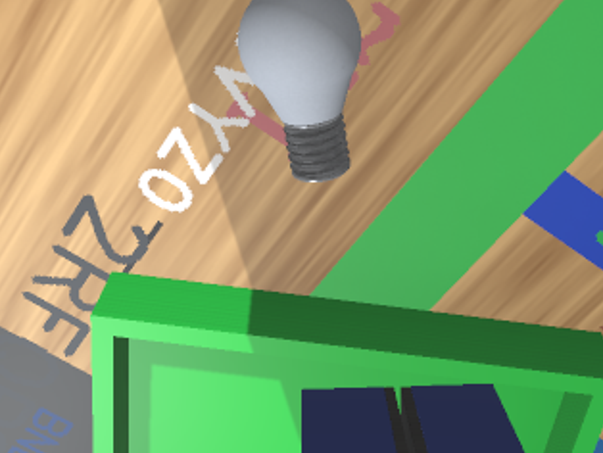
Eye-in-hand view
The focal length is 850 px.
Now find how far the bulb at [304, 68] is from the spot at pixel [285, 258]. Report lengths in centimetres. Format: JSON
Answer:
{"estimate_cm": 6.6}
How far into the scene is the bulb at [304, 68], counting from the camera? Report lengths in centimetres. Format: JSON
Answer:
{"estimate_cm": 16.9}
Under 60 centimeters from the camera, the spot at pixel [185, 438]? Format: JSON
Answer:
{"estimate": true}
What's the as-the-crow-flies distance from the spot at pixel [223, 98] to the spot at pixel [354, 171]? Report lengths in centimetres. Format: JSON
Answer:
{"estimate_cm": 3.6}
